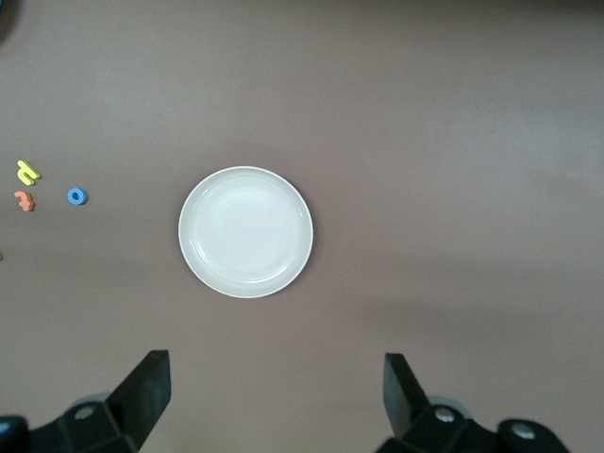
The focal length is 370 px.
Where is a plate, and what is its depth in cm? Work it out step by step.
Pixel: (246, 222)
Opposite edges: (178, 232), (312, 232)
Span in the image = 312 − 178 = 134 px
Real span ≈ 19.9 cm
Distance from the camera = focal length × real span / span in the image = 370 × 19.9 / 134 = 54.9 cm
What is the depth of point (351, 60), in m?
0.517
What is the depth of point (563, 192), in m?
0.545
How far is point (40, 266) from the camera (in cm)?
57.7
